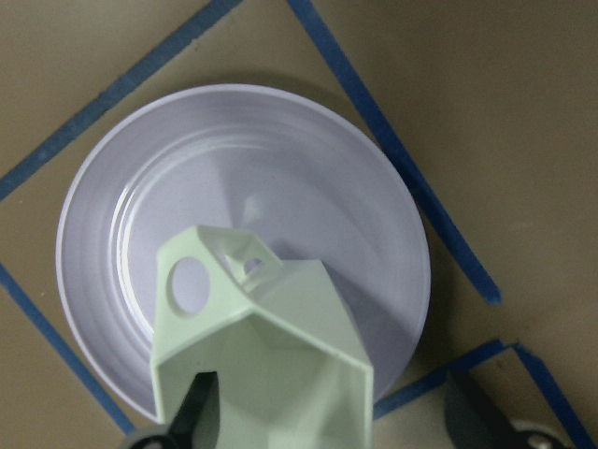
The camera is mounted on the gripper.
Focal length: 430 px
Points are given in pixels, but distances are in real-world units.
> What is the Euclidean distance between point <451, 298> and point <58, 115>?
About 24.3 cm
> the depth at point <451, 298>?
About 24.3 cm
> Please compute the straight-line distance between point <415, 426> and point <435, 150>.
About 16.5 cm
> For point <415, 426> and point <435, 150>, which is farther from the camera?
Point <415, 426>
